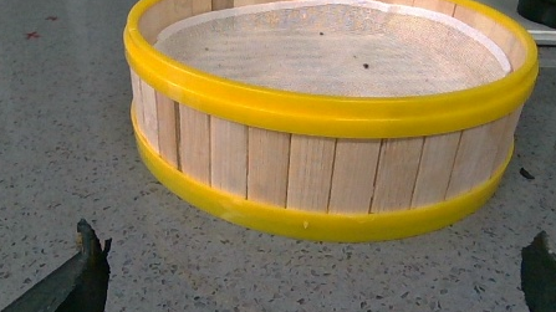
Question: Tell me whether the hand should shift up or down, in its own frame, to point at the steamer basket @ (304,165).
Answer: down

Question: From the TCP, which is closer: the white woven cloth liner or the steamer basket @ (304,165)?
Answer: the steamer basket

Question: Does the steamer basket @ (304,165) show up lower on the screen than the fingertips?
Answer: no

